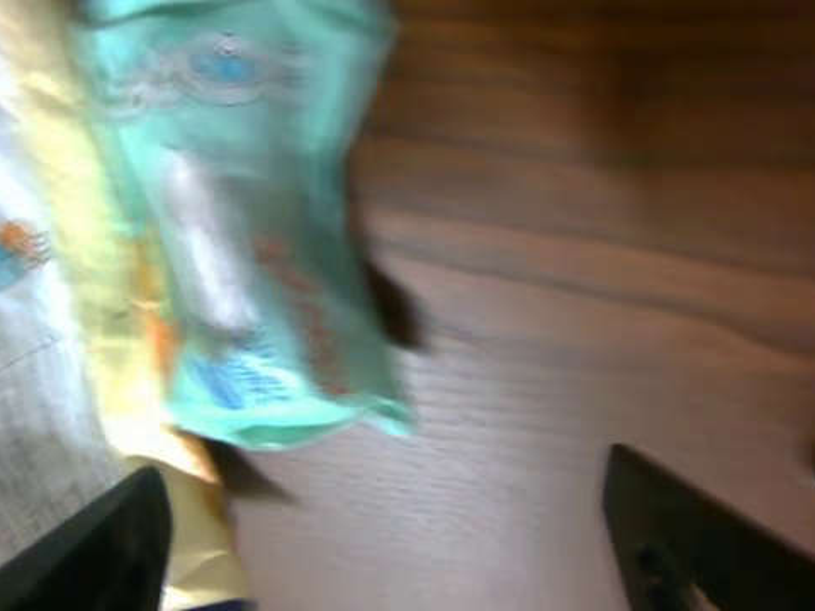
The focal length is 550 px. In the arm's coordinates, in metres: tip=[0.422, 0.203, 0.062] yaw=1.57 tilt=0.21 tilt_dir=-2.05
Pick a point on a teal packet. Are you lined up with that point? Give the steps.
Teal packet: at (231, 78)
Where the gripper would land: (417, 346)
Offset right in the picture ≈ -0.036 m
Offset up in the picture ≈ 0.070 m
Picture right, in the arm's axes = (cos(yaw), sin(yaw)) = (cos(1.57), sin(1.57)) = (0.001, 1.000)
Picture up, in the arm's axes = (-sin(yaw), cos(yaw)) = (-1.000, 0.001)
Move = offset right × picture right + offset up × picture up = -0.036 × (0.001, 1.000) + 0.070 × (-1.000, 0.001) = (-0.070, -0.036) m
Goal = tip + move = (0.422, 0.203) + (-0.070, -0.036) = (0.352, 0.167) m
Length of the move = √((-0.070)² + (-0.036)²) = 0.079 m
Lined up (within 0.02 m)? 0.079 ≥ 0.02, so no
